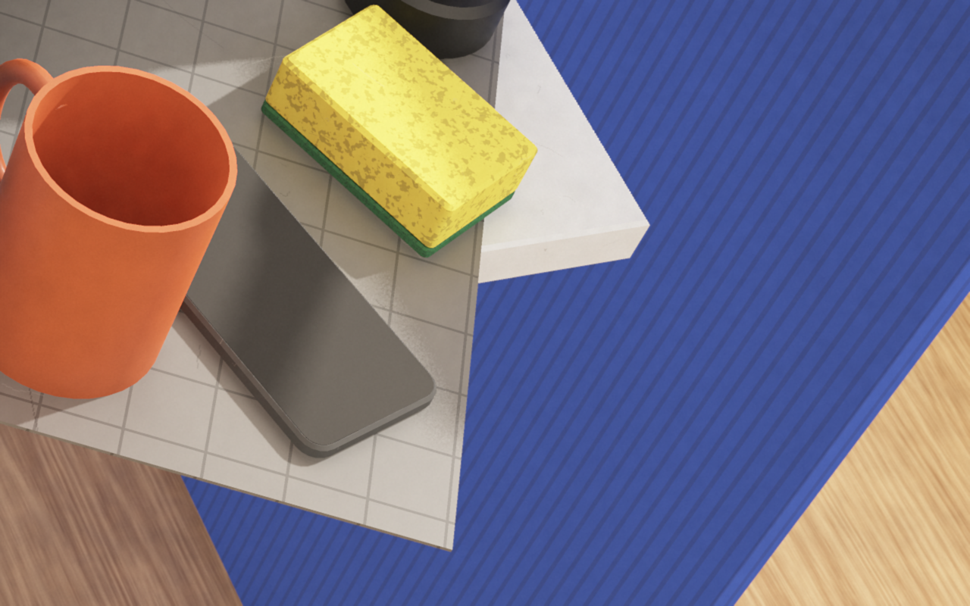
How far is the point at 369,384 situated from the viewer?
1.275m

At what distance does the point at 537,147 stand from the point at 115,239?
31.7 cm

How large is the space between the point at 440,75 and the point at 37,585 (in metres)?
1.004

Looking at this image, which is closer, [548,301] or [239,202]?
[239,202]

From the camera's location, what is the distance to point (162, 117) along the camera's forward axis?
3.984 ft

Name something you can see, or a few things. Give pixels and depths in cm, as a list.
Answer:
- phone (299, 327): 128.1 cm

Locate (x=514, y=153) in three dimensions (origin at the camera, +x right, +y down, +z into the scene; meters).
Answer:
(0.013, -0.067, 1.355)

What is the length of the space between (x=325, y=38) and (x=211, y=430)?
0.692 ft

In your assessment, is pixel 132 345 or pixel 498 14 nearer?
pixel 132 345

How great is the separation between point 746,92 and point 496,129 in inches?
15.17

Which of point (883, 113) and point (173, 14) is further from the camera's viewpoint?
point (883, 113)

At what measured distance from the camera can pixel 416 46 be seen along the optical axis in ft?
4.514

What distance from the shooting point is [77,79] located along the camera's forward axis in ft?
3.905

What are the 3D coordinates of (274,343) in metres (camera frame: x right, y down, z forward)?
(-0.088, 0.017, 1.271)

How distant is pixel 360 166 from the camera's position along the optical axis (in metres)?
1.341

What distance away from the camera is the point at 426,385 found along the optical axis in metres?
1.286

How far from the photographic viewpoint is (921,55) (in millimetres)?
1588

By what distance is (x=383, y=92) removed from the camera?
1349 millimetres
